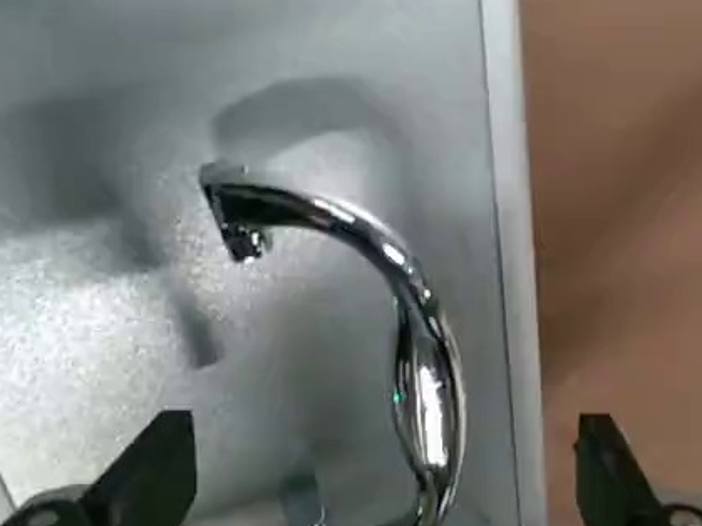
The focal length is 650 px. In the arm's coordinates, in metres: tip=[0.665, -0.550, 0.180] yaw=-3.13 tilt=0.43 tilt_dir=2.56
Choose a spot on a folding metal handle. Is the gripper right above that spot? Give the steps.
Folding metal handle: pixel (407, 355)
Spot straight below the gripper: (369, 378)
Gap right in the image ≈ 0.007 m
Gap up in the image ≈ 0.013 m
Image right, in the arm's axes = (cos(yaw), sin(yaw)) = (cos(-3.13), sin(-3.13)) = (-1.000, -0.012)
Image up, in the arm's axes = (-sin(yaw), cos(yaw)) = (0.012, -1.000)
Move = gap right × image right + gap up × image up = 0.007 × (-1.000, -0.012) + 0.013 × (0.012, -1.000) = (-0.007, -0.013) m
Target = tip + move = (0.665, -0.550) + (-0.007, -0.013) = (0.658, -0.563) m
Length of the move = √((-0.007)² + (-0.013)²) = 0.015 m
Lined up (within 0.02 m)? 0.015 < 0.02, so yes
